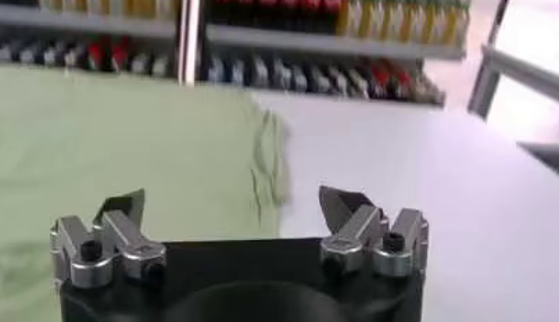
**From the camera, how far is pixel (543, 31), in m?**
The estimated depth of pixel (543, 31) from the camera is 2.36 meters.

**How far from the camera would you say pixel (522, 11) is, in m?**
From where the picture was taken, pixel (522, 11) is about 2.28 meters away.

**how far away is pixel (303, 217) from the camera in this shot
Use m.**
The camera sees pixel (303, 217) at a depth of 0.39 meters.

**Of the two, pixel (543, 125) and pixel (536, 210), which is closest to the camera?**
Of pixel (543, 125) and pixel (536, 210), the lower depth value goes to pixel (536, 210).

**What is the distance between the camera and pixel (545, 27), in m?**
The depth at pixel (545, 27) is 2.35 meters.

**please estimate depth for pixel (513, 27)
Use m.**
The camera sees pixel (513, 27) at a depth of 2.33 meters.

